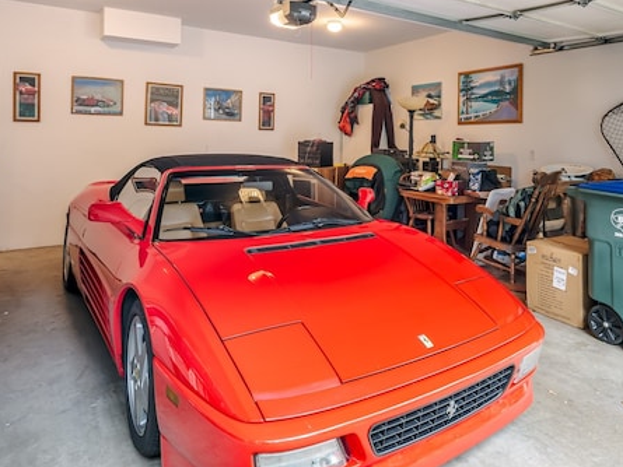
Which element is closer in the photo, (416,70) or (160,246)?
(160,246)

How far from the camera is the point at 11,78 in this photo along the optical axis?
5570 millimetres

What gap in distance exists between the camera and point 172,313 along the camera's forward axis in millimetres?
1635

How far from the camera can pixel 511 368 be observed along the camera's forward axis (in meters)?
1.71

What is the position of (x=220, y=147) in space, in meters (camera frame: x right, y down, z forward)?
(-1.22, -1.16, 6.80)

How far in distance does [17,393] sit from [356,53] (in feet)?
22.0

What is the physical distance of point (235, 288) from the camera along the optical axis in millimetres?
1722

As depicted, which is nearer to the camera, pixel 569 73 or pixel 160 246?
pixel 160 246

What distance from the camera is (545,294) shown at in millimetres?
3451

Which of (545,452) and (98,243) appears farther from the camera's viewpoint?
(98,243)

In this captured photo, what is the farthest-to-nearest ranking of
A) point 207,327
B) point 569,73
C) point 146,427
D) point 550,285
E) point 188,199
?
point 569,73 → point 550,285 → point 188,199 → point 146,427 → point 207,327

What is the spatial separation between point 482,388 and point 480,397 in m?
0.04

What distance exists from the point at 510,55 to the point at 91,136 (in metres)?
4.93

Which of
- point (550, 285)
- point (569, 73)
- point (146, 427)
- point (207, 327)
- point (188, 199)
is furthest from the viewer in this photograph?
point (569, 73)

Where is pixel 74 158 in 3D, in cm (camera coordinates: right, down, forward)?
(-274, -86, 596)

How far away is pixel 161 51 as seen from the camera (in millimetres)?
6258

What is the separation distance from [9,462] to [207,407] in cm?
110

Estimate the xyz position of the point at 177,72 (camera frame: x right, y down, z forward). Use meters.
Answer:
(-1.67, -2.02, 6.39)

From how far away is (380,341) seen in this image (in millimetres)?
1546

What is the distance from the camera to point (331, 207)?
2.62 meters

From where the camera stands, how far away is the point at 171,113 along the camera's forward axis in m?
6.41

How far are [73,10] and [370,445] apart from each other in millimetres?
6058

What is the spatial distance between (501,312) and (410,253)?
1.56 feet
